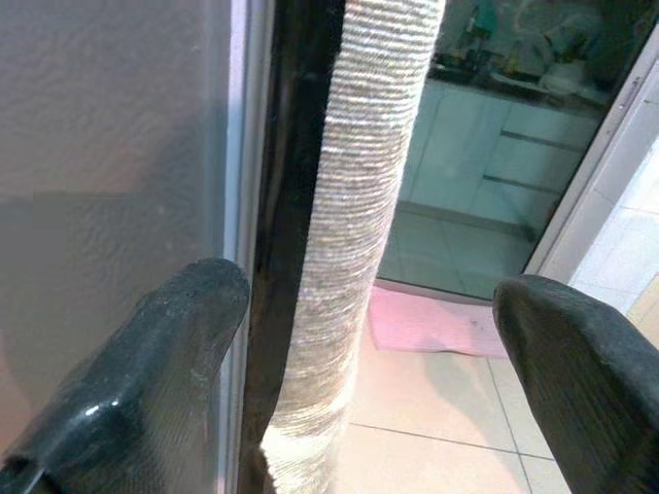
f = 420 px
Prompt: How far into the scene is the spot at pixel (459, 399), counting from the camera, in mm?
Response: Estimated at 1064 millimeters.

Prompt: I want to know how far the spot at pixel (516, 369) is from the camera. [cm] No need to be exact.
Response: Roughly 9 centimeters from the viewpoint.

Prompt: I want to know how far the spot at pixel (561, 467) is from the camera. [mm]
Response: I'd estimate 75 millimeters.

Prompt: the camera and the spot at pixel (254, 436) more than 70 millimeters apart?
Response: yes

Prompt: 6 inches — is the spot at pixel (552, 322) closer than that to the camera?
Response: yes

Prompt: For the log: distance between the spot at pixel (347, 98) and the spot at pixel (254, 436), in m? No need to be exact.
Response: It comes to 0.11 meters.

